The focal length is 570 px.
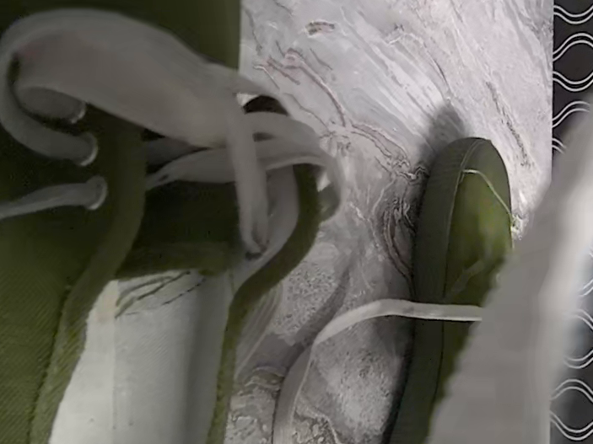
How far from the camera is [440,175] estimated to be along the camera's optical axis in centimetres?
38.4

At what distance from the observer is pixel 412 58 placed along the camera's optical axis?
391 millimetres

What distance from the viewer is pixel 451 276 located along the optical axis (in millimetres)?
351

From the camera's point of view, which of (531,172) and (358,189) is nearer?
(358,189)

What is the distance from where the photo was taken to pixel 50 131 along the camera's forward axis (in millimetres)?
159

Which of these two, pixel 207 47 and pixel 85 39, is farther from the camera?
pixel 207 47

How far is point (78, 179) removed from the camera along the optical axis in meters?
0.163

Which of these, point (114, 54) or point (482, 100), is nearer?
point (114, 54)

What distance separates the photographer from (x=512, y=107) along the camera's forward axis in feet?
1.735

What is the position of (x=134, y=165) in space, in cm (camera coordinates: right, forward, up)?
(-3.5, 15.8, 1.2)

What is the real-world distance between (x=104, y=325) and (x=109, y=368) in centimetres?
1.5

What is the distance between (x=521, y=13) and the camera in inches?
21.51

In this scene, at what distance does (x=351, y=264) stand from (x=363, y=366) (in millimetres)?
59

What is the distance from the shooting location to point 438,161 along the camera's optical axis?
398mm

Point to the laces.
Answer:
[202, 123]

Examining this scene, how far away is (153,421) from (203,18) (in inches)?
5.46

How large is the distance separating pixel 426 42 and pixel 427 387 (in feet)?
0.744

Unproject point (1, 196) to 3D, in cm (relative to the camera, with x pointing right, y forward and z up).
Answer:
(-6.5, 16.5, 0.5)
